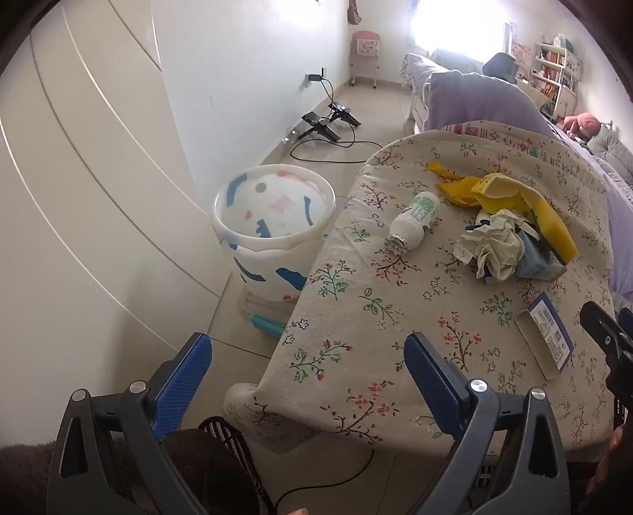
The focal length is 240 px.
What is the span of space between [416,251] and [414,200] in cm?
6.8

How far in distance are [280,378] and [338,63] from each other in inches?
100.06

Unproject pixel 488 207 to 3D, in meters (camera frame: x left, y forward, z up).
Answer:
(-0.253, 0.267, 0.084)

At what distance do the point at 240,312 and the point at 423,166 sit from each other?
0.424 metres

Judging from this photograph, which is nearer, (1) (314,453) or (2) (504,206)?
(2) (504,206)

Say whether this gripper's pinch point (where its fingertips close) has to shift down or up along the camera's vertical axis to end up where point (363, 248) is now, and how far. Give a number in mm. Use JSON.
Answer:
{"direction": "up", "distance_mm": 56}

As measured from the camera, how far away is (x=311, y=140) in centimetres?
116.6

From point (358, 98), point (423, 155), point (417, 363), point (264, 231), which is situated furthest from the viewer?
point (358, 98)

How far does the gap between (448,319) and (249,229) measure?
0.391 m

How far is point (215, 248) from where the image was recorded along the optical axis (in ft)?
1.776

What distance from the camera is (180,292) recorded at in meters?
0.420

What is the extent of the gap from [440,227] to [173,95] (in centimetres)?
58.0

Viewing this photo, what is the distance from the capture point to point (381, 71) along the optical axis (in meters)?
2.212

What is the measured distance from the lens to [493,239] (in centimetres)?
20.7

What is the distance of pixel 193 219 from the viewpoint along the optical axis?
0.436 m

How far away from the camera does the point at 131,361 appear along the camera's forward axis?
0.936 ft

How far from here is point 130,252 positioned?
281 mm

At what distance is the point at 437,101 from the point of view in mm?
317

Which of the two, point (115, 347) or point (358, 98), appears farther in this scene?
point (358, 98)

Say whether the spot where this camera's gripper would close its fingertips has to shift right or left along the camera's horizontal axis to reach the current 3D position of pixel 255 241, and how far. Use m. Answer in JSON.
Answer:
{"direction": "left", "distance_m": 0.067}

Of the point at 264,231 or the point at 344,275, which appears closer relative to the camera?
the point at 344,275

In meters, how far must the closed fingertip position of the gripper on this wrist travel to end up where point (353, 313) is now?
0.096

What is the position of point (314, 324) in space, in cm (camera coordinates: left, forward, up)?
(-0.4, 21.1, -5.1)

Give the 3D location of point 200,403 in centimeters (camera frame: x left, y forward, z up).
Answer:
(24.0, 43.4, -29.8)

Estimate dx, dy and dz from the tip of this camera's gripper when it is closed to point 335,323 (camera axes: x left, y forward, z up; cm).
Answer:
(-2.3, 8.1, -1.5)

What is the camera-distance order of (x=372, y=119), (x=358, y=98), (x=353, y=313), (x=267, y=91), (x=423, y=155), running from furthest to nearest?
(x=358, y=98) > (x=372, y=119) > (x=267, y=91) > (x=423, y=155) > (x=353, y=313)

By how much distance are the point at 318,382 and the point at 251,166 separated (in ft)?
2.628
